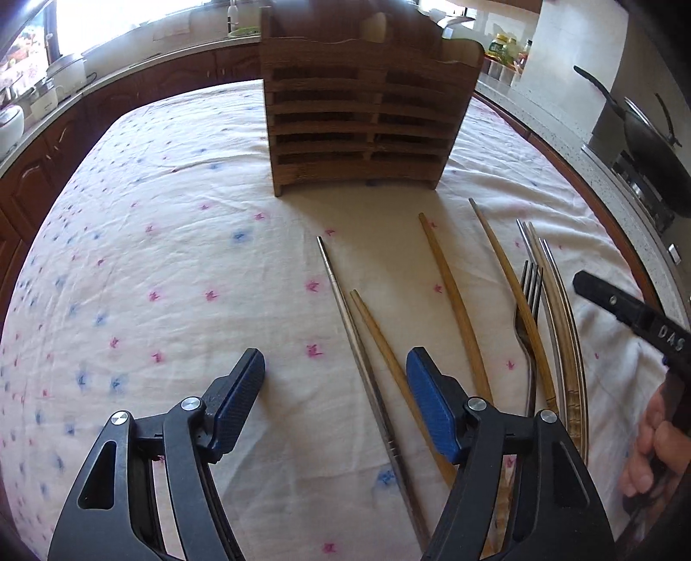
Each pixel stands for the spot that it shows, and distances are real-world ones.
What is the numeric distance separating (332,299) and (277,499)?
107 mm

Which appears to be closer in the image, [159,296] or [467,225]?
[159,296]

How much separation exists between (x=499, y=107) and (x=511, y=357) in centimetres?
59.7

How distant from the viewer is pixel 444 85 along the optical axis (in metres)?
0.131

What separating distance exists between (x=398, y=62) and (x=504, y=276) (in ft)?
0.535

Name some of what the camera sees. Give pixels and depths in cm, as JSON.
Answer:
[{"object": "fork", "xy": [522, 327], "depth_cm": 14.4}, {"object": "wooden rack", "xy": [367, 103], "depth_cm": 14.1}, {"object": "metal chopstick", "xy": [351, 329], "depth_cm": 13.7}, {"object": "wooden chopstick", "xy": [388, 358], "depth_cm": 12.9}, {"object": "bench", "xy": [151, 215], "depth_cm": 17.0}]

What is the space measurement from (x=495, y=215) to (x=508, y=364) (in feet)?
0.462

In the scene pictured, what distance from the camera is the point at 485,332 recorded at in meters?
0.141

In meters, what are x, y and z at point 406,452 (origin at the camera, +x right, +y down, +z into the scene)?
(0.035, 0.079, 0.103)

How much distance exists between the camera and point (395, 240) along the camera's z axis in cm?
17.4

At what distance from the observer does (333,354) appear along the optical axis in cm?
12.8

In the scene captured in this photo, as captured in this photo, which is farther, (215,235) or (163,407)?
(215,235)

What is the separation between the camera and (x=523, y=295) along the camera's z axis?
14.7 cm

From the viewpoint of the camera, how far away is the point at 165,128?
26.3 cm

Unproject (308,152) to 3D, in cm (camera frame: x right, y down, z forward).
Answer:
(-1.6, -8.9, 16.6)

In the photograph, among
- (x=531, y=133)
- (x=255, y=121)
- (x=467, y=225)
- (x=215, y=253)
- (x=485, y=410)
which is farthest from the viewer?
(x=531, y=133)

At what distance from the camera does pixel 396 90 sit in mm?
134

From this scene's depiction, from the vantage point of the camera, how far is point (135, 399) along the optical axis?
0.331ft
